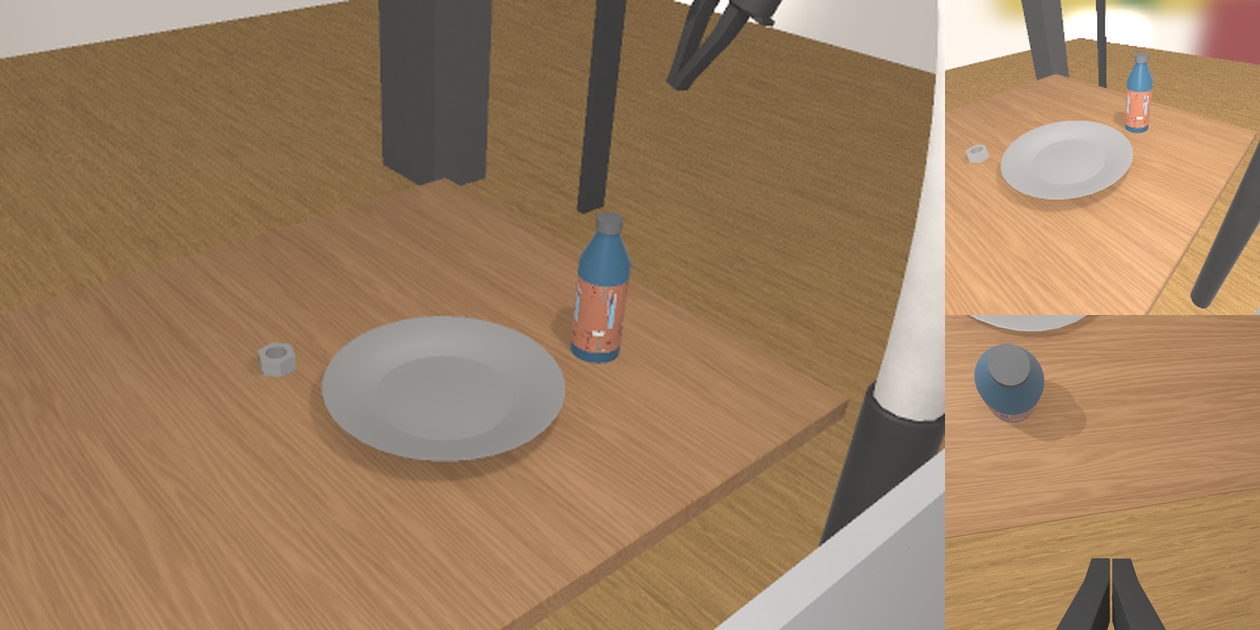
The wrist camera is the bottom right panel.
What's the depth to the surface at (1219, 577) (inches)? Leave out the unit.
61.6

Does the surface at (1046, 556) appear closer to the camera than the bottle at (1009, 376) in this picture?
no

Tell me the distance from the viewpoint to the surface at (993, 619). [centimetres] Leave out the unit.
131.3

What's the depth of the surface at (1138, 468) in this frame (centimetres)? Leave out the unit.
46.5

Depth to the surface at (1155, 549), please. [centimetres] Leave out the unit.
146.9

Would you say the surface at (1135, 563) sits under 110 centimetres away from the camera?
no

